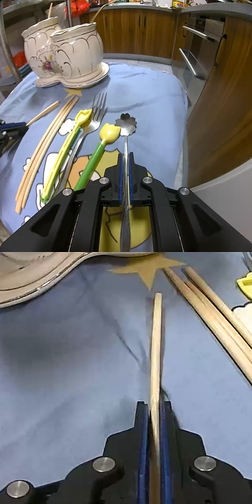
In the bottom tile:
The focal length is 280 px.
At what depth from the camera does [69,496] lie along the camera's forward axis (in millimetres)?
68

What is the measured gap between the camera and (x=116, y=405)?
0.132m

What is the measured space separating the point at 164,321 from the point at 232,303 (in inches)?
1.79

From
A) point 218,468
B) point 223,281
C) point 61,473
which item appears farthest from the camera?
point 223,281

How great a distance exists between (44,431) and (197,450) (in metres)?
0.075

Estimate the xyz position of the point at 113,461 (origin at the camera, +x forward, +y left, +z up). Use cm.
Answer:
(8.2, 0.4, -2.6)

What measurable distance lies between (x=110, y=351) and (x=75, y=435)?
49 mm

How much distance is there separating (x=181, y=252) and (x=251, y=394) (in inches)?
4.66

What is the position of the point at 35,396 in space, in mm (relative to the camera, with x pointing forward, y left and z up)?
(139, 47, -11)

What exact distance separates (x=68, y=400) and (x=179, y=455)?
68mm

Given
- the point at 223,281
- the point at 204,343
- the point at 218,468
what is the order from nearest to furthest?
the point at 218,468
the point at 204,343
the point at 223,281

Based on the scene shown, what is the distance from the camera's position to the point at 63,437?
5.00 inches

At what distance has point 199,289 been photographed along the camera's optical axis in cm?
16.5

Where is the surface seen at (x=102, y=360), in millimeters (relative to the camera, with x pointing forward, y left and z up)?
(145, 12, 9)

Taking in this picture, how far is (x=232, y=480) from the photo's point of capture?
0.071 m

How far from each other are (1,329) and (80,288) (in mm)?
59

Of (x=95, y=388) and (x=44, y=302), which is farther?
(x=44, y=302)

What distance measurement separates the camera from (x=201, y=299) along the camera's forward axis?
0.158 metres

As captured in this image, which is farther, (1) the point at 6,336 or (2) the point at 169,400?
(1) the point at 6,336

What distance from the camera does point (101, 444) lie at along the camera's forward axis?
0.124 meters

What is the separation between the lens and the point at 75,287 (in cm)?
17.3

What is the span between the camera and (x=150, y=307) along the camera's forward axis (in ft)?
0.528
